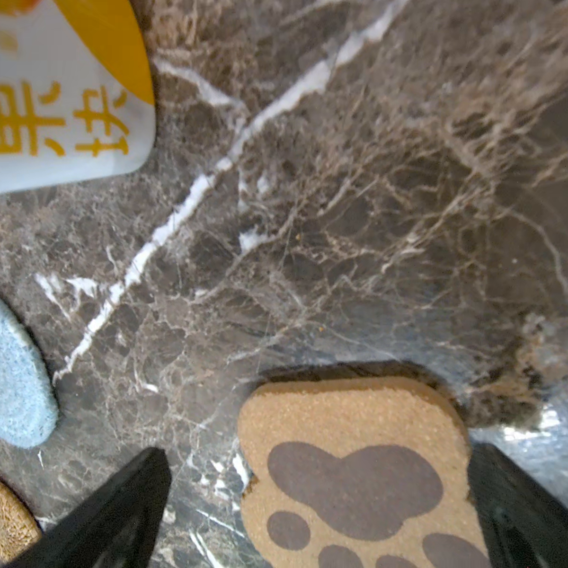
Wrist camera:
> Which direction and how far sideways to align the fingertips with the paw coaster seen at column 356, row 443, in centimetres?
right by 1.5
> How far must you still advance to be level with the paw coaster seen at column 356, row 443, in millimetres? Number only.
16
